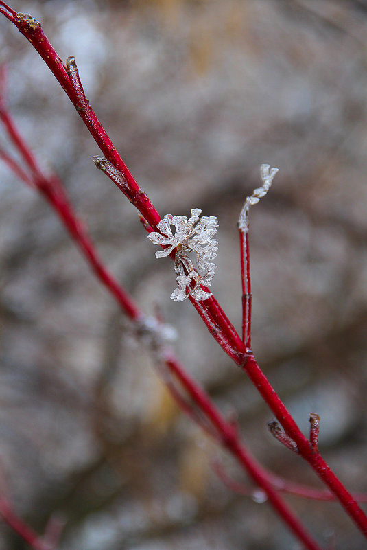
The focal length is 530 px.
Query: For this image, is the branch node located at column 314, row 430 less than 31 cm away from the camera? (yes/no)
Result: Yes.
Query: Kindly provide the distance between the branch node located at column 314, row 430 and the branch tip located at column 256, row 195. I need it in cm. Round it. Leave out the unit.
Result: 9
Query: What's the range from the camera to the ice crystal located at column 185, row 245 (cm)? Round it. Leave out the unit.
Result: 17
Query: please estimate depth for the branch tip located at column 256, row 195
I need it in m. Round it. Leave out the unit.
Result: 0.19
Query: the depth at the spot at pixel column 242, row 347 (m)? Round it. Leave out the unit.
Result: 0.19
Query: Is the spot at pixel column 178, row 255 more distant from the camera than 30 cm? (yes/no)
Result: No.
